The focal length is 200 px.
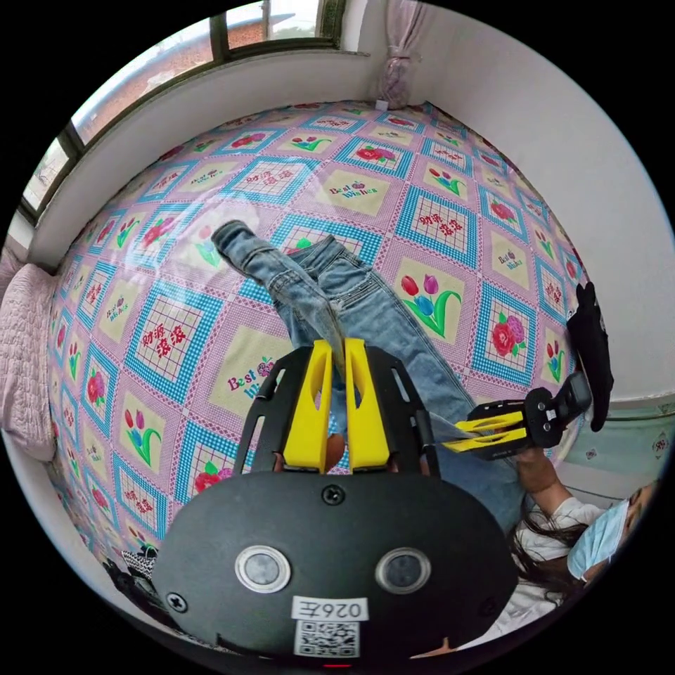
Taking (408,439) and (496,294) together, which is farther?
(496,294)

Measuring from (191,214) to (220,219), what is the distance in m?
0.12

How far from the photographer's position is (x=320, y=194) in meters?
0.44

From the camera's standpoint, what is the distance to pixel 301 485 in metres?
0.05

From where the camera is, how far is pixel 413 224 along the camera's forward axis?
44.0 cm

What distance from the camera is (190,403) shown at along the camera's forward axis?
0.33 metres

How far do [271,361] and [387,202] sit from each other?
497 millimetres

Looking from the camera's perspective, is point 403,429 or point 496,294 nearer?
point 403,429

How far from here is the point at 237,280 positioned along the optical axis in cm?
38.2

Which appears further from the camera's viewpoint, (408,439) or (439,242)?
(439,242)

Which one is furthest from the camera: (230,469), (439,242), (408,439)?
(439,242)

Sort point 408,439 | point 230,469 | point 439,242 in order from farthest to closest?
point 439,242 > point 230,469 > point 408,439

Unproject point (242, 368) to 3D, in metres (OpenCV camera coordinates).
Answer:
(-0.192, 0.048, 0.359)

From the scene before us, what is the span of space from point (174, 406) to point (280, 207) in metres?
0.53

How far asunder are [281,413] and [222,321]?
1.221 ft

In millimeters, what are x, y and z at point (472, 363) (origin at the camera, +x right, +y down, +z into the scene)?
(294, 45, 379)

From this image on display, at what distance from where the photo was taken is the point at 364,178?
459mm

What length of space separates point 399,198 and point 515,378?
577mm

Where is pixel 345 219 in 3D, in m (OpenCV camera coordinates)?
(0.013, -0.302, 0.428)

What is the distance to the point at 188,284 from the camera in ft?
1.22

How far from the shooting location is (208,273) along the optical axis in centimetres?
37.9

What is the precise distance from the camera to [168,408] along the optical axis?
0.33 metres

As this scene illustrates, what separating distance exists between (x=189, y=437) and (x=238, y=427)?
0.422ft
